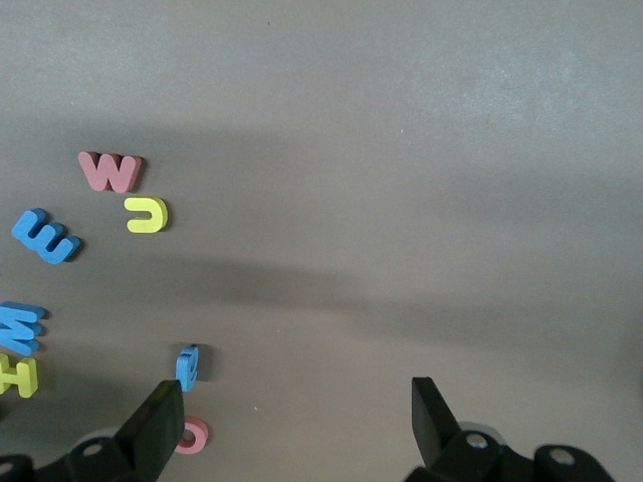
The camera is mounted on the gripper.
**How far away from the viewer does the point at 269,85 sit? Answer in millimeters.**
Roughly 232 mm.

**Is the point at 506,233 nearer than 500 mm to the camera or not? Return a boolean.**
True

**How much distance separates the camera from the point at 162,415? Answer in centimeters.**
12.9 cm, roughly.

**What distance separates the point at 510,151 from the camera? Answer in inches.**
I'd estimate 9.5 in.

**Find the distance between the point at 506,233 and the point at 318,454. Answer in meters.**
About 0.228 m apart.

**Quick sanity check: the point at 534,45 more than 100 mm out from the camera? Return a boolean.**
True

